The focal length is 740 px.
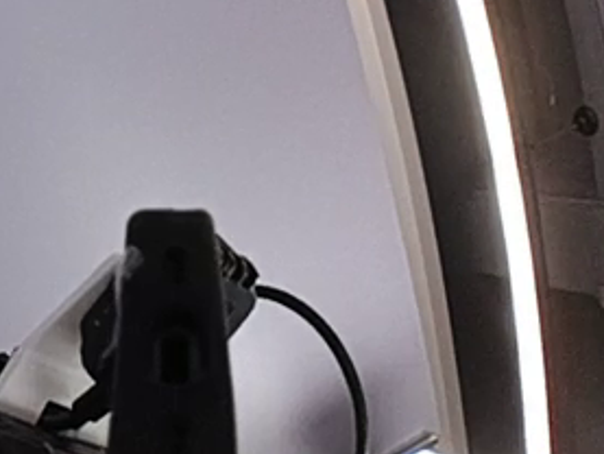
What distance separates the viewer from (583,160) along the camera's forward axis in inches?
101.59

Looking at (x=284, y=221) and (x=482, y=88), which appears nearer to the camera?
(x=284, y=221)

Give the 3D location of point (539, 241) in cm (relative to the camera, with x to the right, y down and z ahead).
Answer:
(77.0, 5.9, 234.2)

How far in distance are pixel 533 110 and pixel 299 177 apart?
6.852 feet

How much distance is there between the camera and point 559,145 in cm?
268.3

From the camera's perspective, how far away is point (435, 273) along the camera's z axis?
3018 mm

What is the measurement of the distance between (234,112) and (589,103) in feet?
6.344

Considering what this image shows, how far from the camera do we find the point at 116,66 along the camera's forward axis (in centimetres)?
76.3

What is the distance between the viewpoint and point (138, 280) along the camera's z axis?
9.5 centimetres

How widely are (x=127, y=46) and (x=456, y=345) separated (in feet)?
8.645

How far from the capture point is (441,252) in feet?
10.247

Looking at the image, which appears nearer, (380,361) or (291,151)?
(291,151)

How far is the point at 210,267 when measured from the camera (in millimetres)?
99

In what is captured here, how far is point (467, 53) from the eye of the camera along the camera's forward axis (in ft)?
7.288

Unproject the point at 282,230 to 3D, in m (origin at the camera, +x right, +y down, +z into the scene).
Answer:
(-0.024, 0.004, 0.896)

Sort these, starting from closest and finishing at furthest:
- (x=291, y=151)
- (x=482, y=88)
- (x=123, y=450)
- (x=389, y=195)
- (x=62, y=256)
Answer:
1. (x=123, y=450)
2. (x=62, y=256)
3. (x=291, y=151)
4. (x=389, y=195)
5. (x=482, y=88)

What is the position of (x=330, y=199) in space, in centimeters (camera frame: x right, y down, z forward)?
(3.5, -3.4, 92.9)

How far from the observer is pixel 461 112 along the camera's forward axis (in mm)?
2826

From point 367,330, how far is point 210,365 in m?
0.910

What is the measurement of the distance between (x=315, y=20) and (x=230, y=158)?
20.5 centimetres

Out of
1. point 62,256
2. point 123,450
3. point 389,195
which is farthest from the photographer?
point 389,195

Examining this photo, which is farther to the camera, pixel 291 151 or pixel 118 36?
pixel 291 151

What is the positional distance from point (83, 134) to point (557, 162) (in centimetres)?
228.4
